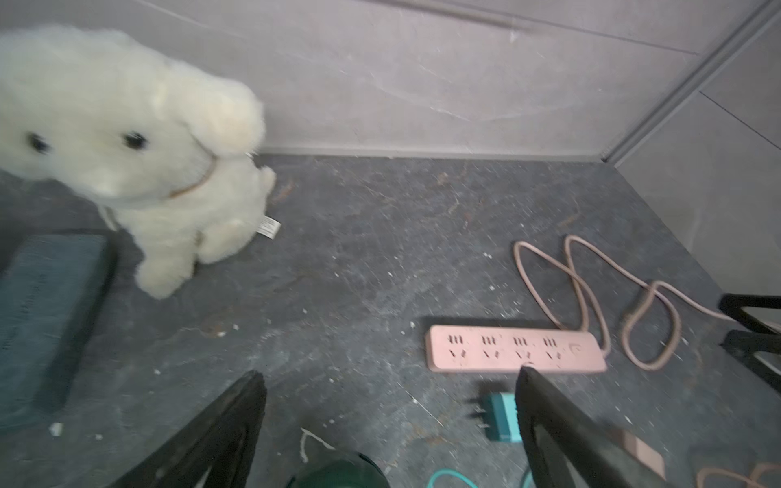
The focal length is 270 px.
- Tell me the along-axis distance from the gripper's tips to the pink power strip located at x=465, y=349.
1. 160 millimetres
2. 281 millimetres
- 1
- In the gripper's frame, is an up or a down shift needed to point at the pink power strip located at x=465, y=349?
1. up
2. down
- 2
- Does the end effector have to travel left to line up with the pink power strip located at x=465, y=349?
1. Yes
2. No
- 2
